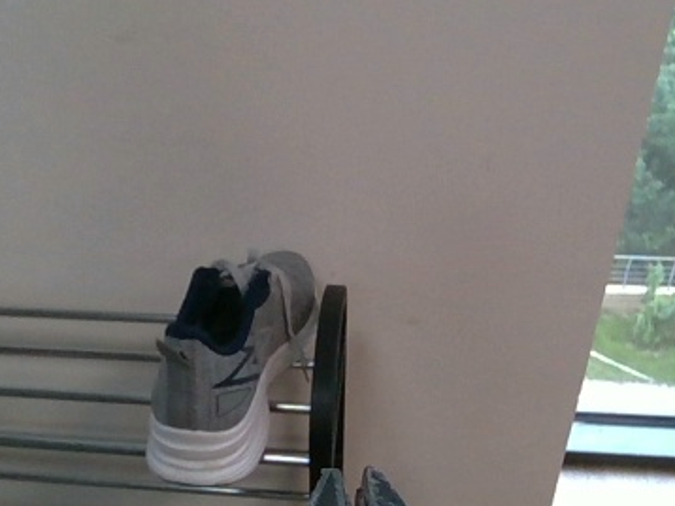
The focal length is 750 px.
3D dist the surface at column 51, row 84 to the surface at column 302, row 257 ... 0.258 meters.
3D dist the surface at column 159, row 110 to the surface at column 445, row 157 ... 0.241 meters.
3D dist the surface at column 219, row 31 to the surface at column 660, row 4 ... 0.327 meters.
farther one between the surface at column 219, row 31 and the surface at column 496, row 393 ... The surface at column 496, row 393.
